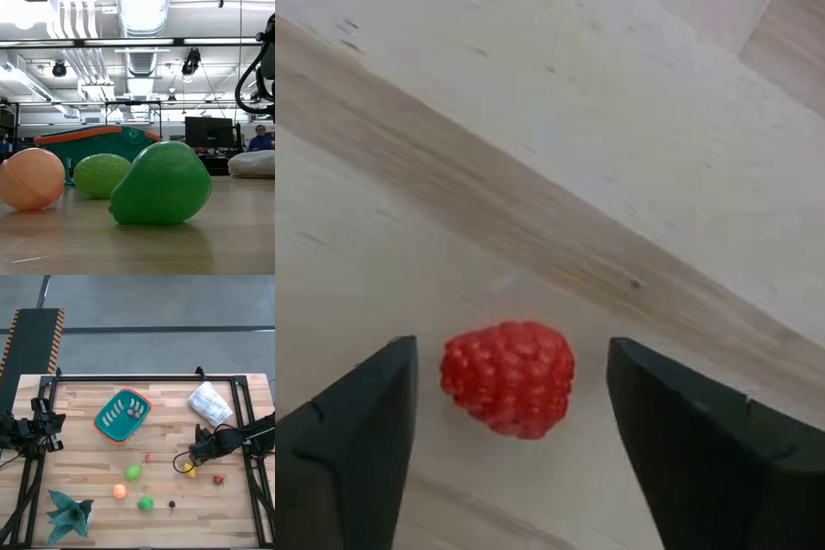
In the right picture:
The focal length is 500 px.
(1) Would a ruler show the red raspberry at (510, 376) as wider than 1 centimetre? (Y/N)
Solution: Y
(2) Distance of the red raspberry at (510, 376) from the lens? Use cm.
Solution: 10.0 centimetres
